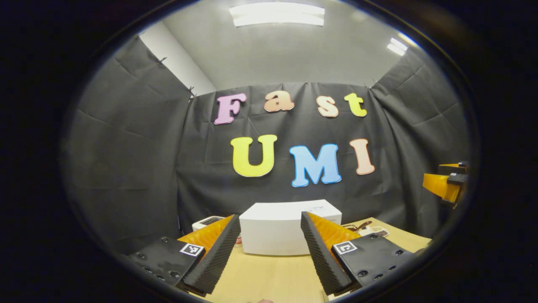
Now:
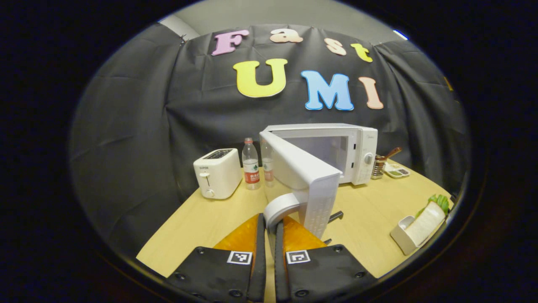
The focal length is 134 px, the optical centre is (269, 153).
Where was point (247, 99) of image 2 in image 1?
[241, 176]
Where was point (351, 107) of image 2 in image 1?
[338, 179]
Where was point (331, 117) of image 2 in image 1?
[316, 192]
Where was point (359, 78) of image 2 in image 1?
[350, 142]
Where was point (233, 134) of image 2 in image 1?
[229, 205]
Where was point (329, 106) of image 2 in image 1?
[315, 181]
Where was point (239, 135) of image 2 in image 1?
[233, 206]
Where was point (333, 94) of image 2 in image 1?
[319, 168]
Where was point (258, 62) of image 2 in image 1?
[251, 139]
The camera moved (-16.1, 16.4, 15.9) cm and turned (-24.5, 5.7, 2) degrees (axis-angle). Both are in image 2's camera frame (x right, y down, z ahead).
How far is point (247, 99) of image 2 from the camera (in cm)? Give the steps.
In image 1: (241, 176)
Lens distortion: too large to triangulate
Estimated depth ≈ 73.3 cm
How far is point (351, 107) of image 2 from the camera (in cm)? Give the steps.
In image 1: (338, 179)
Lens distortion: too large to triangulate
Estimated depth ≈ 76.2 cm
